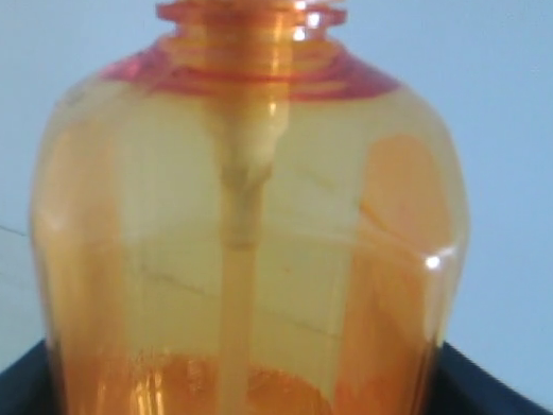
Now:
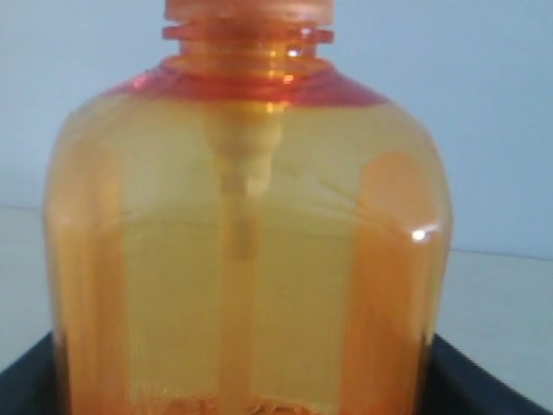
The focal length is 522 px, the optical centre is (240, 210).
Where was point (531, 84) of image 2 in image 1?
out of view
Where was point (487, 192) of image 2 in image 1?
[545, 358]
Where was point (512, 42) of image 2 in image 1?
out of view
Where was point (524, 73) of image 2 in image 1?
out of view
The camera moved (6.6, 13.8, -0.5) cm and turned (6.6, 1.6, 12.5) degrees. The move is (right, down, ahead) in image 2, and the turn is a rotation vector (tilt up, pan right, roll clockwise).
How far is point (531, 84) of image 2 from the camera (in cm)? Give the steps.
Same point in image 1: out of view, so can't triangulate
Depth ≈ 41.4 cm
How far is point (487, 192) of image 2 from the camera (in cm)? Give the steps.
Same point in image 1: (545, 358)
Lens distortion: small
Without the rotation = (545, 358) rotated by (-6.6, -1.6, -12.5) degrees = (567, 351)
Parallax in y = 351 − 192 = 159 px
Pixels from centre = 351 − 210 = 141 px
Depth = (focal length × move down − pixels from centre × move ahead) / parallax = (522 × 13.8 − 141 × (-0.5)) / 159 = (7203.6 − (-70.5)) / 159 = 7274.1 / 159 = 45.7 cm
